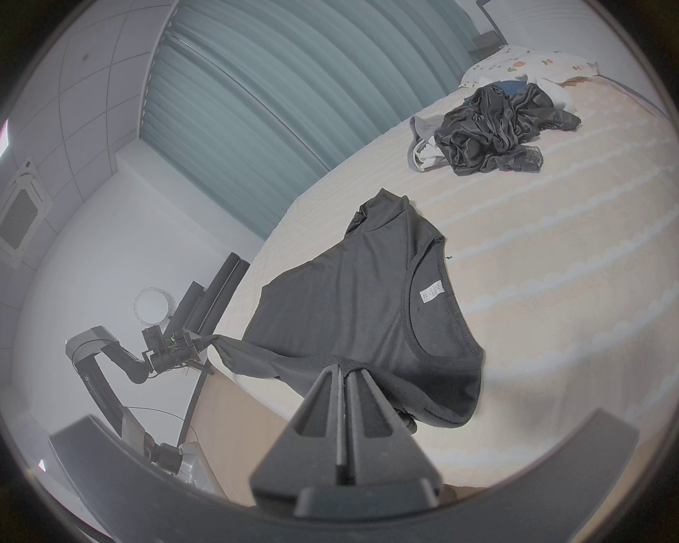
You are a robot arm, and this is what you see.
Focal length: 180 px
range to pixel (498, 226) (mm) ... 197
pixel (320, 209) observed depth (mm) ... 840
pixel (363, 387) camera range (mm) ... 71
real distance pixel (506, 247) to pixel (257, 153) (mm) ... 2173
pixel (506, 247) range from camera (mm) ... 177
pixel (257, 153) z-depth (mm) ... 1635
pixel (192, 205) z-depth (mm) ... 1984
